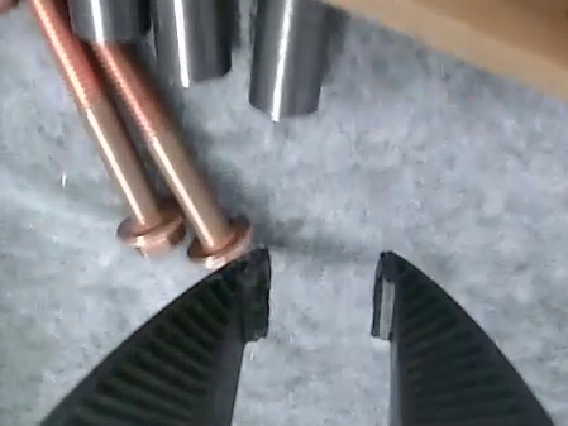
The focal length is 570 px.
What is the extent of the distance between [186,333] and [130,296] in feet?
0.322

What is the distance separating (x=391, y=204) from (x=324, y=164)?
2.5cm

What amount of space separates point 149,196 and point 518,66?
0.106m

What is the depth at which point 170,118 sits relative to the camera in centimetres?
15.8

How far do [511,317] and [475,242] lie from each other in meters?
0.036

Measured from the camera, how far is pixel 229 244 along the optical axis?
0.169m

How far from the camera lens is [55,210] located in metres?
0.180

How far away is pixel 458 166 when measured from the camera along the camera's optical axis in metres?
0.164

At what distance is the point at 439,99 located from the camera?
0.500 feet

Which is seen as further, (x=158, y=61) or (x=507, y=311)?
(x=507, y=311)

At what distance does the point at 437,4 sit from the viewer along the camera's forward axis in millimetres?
103

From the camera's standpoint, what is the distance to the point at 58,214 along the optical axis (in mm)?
181

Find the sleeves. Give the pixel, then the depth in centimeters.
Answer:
(187, 0), 12.7 centimeters

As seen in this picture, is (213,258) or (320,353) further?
(320,353)

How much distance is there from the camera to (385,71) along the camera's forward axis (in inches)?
5.86

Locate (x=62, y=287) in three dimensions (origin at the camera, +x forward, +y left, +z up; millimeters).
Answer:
(197, 73, -24)

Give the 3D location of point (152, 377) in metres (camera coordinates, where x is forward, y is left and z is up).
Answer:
(0.095, 0.021, -0.026)

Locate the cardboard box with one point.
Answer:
[414,14]

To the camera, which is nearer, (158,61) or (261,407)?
(158,61)
